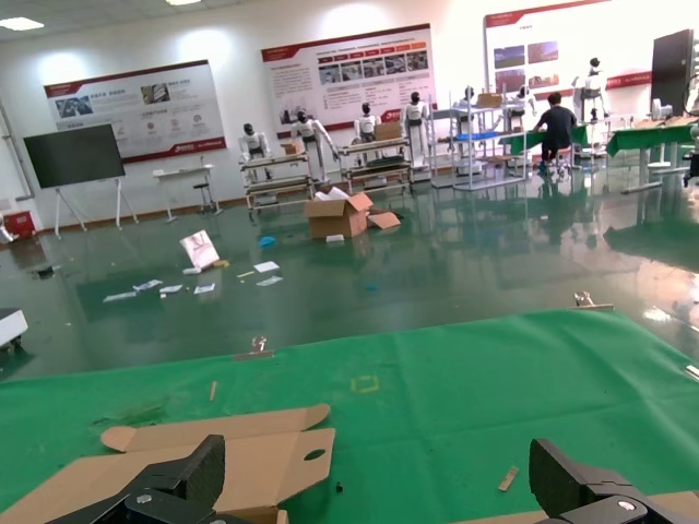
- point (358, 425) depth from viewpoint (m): 0.5
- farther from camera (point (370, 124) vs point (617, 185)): point (370, 124)
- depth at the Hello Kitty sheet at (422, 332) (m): Hello Kitty sheet not visible
